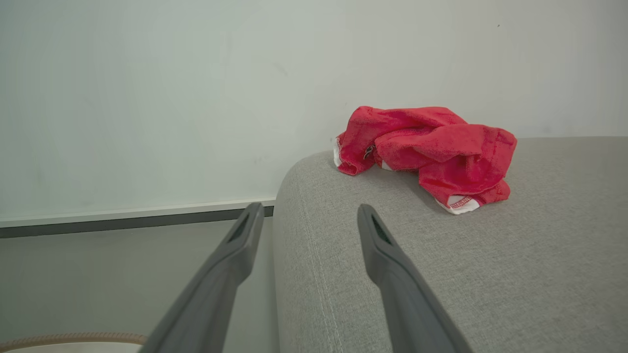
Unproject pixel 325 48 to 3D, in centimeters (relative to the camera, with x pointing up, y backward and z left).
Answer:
(33.2, -53.6, -3.0)

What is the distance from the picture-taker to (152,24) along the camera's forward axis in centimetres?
45.8

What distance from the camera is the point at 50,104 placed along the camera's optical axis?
0.499m

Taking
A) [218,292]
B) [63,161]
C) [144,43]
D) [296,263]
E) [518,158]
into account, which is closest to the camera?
[218,292]

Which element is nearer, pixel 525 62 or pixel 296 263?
pixel 296 263

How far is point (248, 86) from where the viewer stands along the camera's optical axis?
0.554 meters

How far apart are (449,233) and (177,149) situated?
0.630 m

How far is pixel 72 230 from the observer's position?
677mm

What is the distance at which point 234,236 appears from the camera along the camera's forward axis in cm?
8.8

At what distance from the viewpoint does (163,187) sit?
66.4 cm

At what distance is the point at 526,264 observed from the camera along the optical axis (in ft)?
0.637

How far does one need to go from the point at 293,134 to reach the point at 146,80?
34.7 centimetres

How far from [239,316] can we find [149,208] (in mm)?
426

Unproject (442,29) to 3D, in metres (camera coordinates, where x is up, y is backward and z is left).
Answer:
(0.394, -0.549, -0.309)

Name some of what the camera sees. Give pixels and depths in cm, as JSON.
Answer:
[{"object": "wall", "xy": [196, 98], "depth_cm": 55.0}]

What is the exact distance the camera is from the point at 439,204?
25.8 centimetres

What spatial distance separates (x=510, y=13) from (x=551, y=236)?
644mm

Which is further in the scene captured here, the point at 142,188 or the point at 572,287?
the point at 142,188
